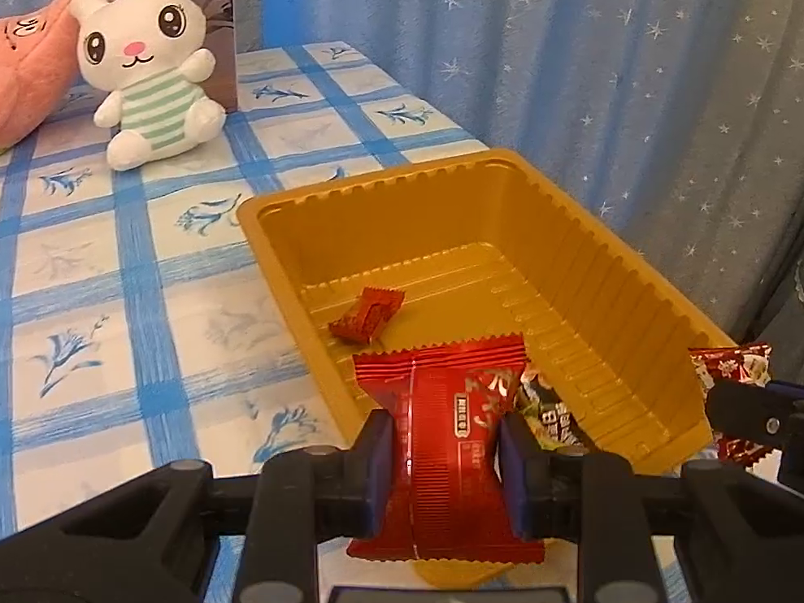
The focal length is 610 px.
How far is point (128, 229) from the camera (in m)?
0.43
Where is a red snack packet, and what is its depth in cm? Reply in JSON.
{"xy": [445, 422], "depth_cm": 14.6}
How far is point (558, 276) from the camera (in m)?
0.42
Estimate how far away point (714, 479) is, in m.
0.09
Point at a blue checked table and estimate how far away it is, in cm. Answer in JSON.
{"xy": [58, 267], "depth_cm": 39.2}
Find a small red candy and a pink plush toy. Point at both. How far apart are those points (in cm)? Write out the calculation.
Small red candy: pixel (368, 316), depth ≈ 37.3 cm
Pink plush toy: pixel (6, 80), depth ≈ 44.9 cm
Difference across the image ≈ 43.4 cm
Depth difference = 44.9 − 37.3 = 7.6 cm
Distance = √(difference across the image² + depth difference²) = √(43.4² + 7.6²) = 44.1 cm
